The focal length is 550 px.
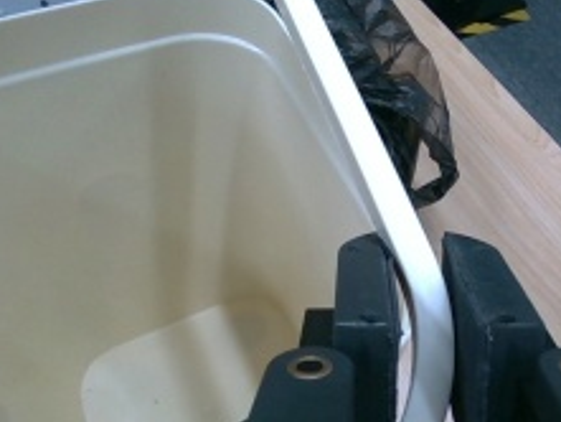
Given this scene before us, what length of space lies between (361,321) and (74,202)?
9.42 inches

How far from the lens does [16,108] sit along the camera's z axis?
0.245 metres

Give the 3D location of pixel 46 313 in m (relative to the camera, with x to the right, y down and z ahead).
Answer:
(-0.124, 0.056, 0.316)

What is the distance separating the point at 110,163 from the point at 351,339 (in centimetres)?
22.8

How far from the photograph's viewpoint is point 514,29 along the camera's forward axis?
1611 millimetres

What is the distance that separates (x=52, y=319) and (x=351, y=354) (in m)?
0.283

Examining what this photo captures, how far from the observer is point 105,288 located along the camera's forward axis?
33.4 cm

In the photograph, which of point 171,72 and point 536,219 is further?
point 536,219

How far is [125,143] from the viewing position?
276mm

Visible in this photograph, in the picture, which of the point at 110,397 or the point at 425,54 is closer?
the point at 110,397

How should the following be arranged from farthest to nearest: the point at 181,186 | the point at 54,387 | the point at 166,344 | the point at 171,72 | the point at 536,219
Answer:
the point at 536,219 > the point at 166,344 > the point at 54,387 > the point at 181,186 > the point at 171,72

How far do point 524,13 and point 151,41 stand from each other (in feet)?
5.599

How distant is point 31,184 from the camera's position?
0.885ft

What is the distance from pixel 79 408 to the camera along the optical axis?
1.117 ft

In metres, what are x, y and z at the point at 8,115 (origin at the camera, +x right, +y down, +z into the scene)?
(-0.109, -0.038, 0.246)

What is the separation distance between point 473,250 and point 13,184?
0.227 meters

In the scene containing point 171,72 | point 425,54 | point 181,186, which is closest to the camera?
point 171,72

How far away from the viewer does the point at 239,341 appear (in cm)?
36.3

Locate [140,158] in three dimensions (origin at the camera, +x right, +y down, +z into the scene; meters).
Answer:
(-0.066, -0.025, 0.284)

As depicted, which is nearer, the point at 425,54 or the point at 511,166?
the point at 425,54

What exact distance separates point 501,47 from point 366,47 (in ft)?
4.518

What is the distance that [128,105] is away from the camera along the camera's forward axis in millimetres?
263

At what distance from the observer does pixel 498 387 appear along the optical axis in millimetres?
71
